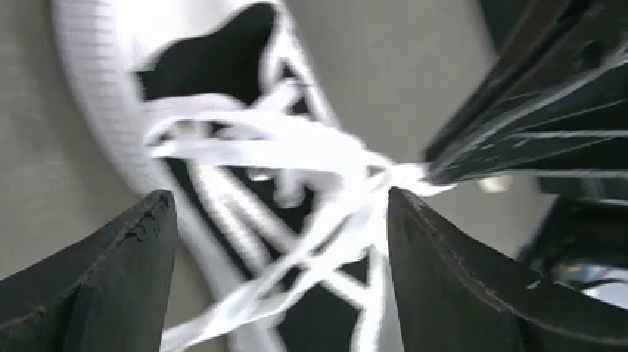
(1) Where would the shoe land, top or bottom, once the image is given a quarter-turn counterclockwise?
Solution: bottom
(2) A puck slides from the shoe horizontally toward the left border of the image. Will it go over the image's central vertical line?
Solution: no
